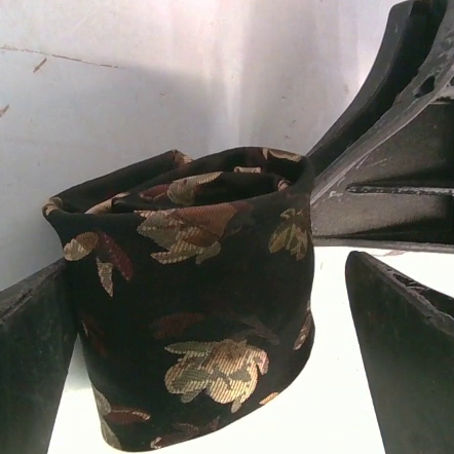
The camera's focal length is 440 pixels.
(1) Tell me if the fabric near [183, 230] is wider than 3.2 centimetres. (Y/N)
Solution: Y.
(2) From the camera, how far is the fabric near [183, 230], in cm? Round it. Say it as you would aloud.
Solution: Twelve centimetres.
